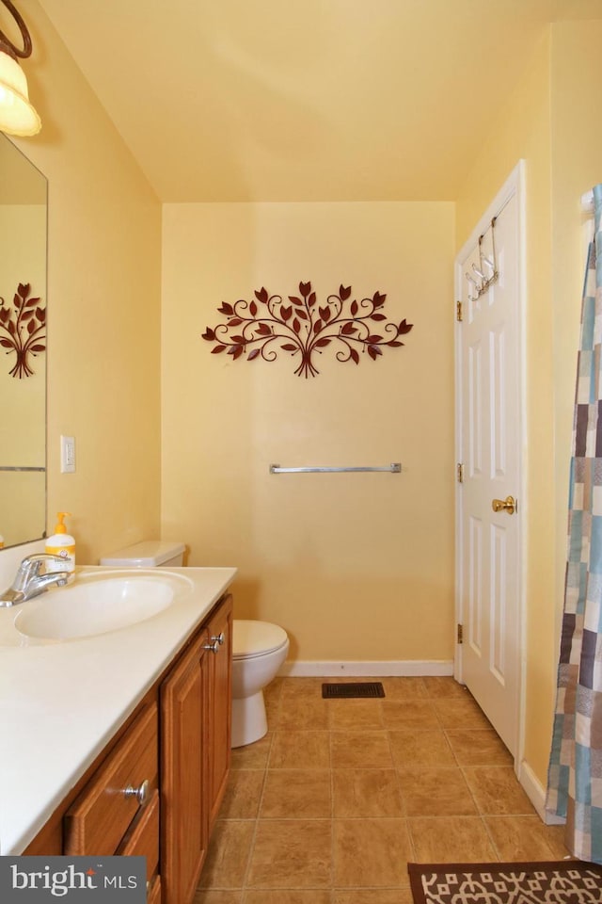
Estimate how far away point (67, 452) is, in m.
1.513
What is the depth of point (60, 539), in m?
1.286
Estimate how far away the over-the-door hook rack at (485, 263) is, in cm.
197.3
